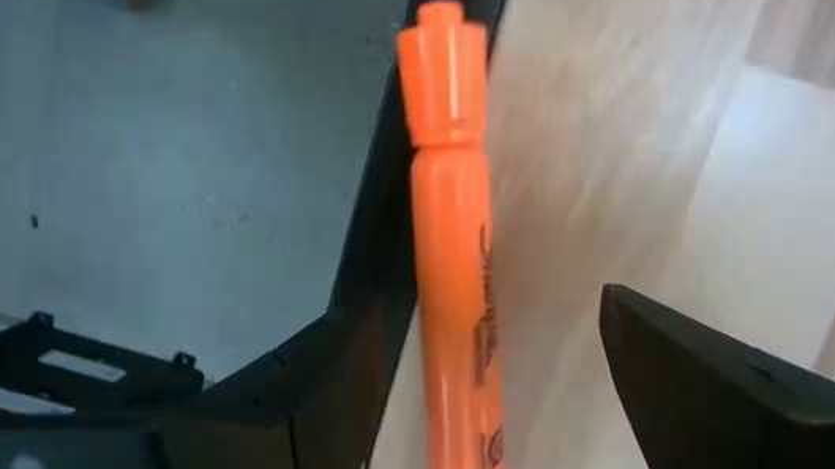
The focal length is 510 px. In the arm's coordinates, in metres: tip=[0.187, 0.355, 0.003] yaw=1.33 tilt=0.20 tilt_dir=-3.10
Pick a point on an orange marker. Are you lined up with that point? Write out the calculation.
Orange marker: pixel (450, 212)
Where the gripper would land: (493, 301)
Gap right in the picture ≈ -0.010 m
Gap up in the picture ≈ 0.019 m
Picture right, in the arm's axes = (cos(yaw), sin(yaw)) = (cos(1.33), sin(1.33)) = (0.238, 0.971)
Picture up, in the arm's axes = (-sin(yaw), cos(yaw)) = (-0.971, 0.238)
Move = gap right * picture right + gap up * picture up = -0.010 * (0.238, 0.971) + 0.019 * (-0.971, 0.238) = (-0.021, -0.005) m
Goal = tip + move = (0.187, 0.355) + (-0.021, -0.005) = (0.166, 0.350) m
Distance to move = sqrt((-0.021)^2 + (-0.005)^2) = 0.022 m
Lined up (within 0.02 m)? 0.022 >= 0.02, so no
